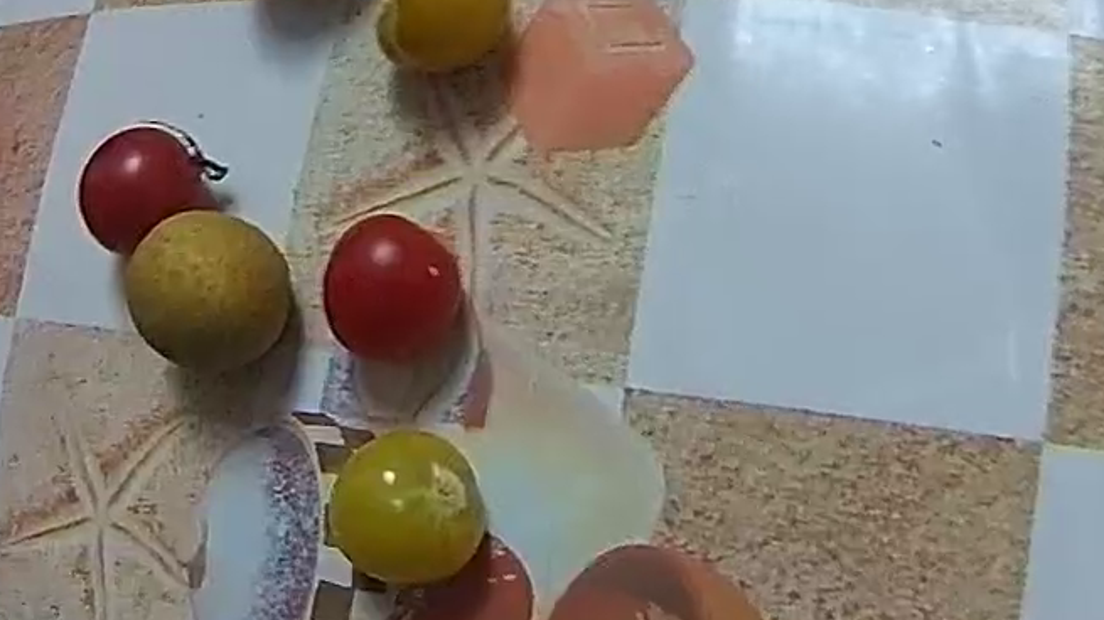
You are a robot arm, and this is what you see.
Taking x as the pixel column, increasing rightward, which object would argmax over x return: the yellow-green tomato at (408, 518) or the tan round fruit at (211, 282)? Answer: the yellow-green tomato
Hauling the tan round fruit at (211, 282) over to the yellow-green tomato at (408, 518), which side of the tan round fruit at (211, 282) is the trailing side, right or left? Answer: left
